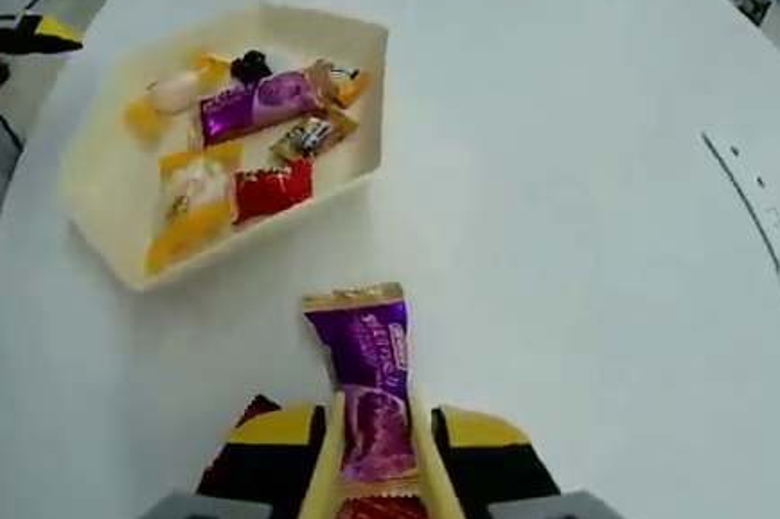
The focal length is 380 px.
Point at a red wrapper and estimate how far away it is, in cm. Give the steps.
Position in the image: (274, 189)
Endpoints: (236, 198), (312, 182)
Apparent size = √((312 - 236)² + (198 - 182)²) = 78 px
Real size ≈ 3.7 cm
Distance from the camera = focal length × real size / apparent size = 380 × 3.7 / 78 = 18.0 cm
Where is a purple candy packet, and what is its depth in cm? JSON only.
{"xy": [362, 324], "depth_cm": 15.0}
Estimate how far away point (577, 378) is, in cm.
14.3
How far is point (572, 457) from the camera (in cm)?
12.6
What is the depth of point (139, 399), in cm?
14.1
